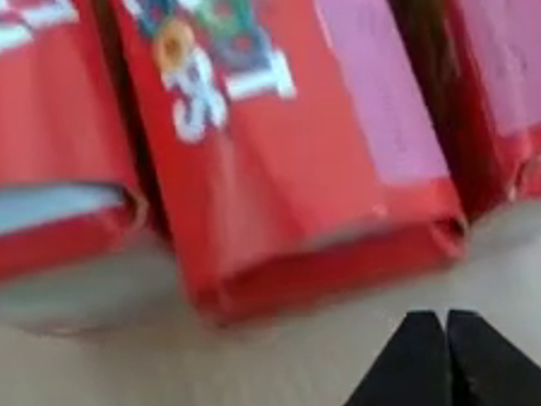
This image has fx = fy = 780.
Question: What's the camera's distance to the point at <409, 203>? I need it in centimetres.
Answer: 9.4 cm.

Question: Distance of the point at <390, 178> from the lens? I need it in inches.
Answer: That's 3.7 in.

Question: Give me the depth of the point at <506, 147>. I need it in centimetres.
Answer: Around 9.8 cm.

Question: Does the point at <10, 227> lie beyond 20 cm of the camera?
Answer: Nope

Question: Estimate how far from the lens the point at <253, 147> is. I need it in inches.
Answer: Close to 3.7 in.

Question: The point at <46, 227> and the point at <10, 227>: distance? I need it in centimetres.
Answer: That's roughly 0.4 cm.

